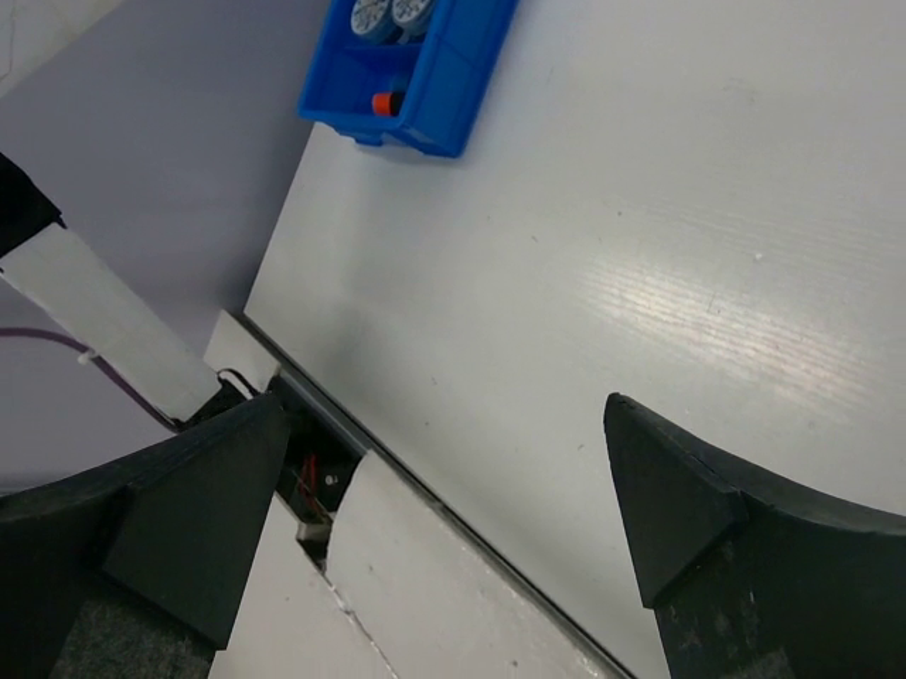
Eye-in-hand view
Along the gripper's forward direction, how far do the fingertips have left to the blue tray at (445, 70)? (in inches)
About 16.7in.
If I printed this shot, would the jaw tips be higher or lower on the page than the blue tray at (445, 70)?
Lower.
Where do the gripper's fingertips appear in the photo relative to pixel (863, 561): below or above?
Above.
